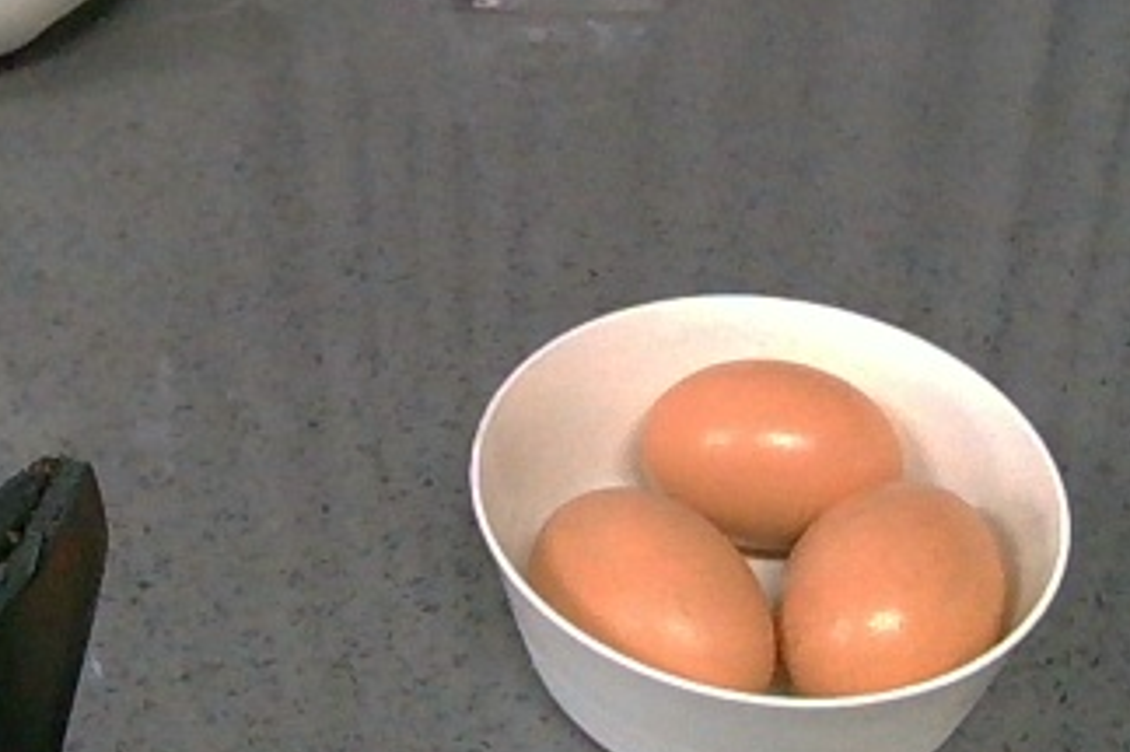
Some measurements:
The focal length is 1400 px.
**Should a claim that the small white bowl seen at (554, 442) takes up more space than the egg seen at (624, 564) be corrected?**
no

**If a slot were just wide enough for the small white bowl seen at (554, 442) to pass through, could the egg seen at (624, 564) pass through it too?**
yes

